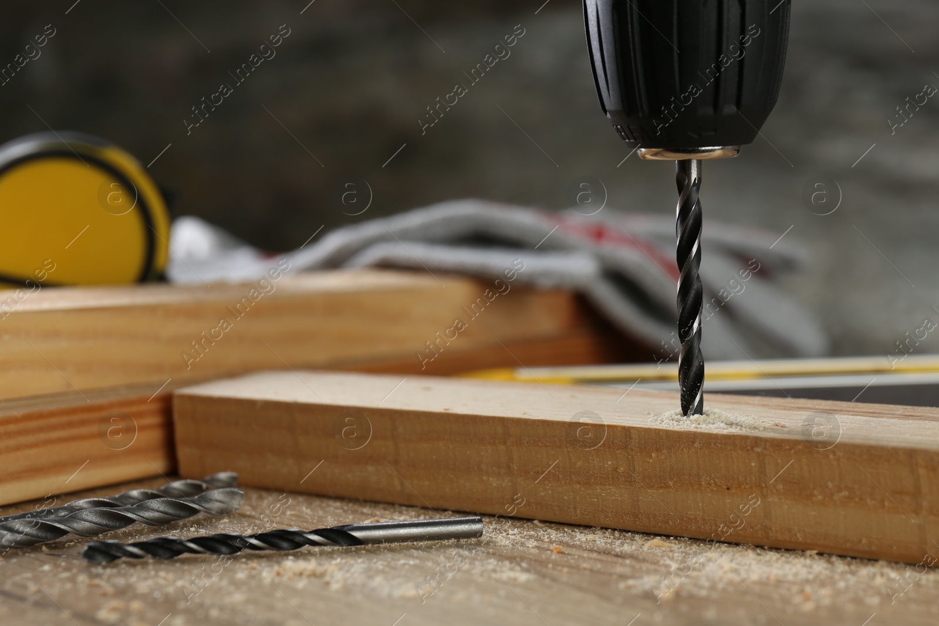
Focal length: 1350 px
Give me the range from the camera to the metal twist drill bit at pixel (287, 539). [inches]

13.2 inches

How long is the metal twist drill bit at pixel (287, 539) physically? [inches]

3.9 inches

